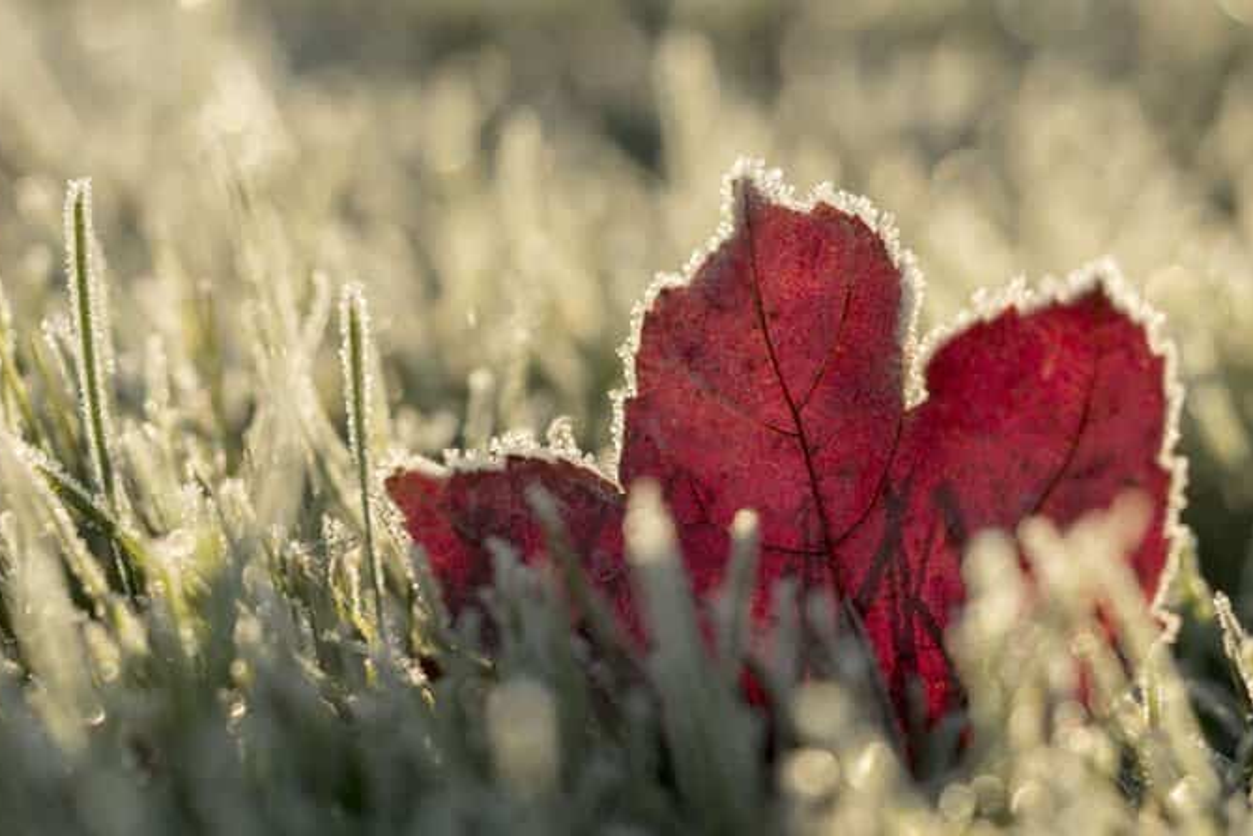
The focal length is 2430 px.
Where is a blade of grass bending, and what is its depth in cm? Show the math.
Position in the image: (92, 356)
Edges: (73, 180), (126, 591)
Size in pixels = √((126 − 73)² + (591 − 180)²) = 414 px
True size ≈ 3.3 cm
Depth = focal length × true size ÷ size in pixels = 2430 × 3.3 ÷ 414 = 19.4 cm
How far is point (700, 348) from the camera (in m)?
0.190
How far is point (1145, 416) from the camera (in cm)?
18.1
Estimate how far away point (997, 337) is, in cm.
18.5
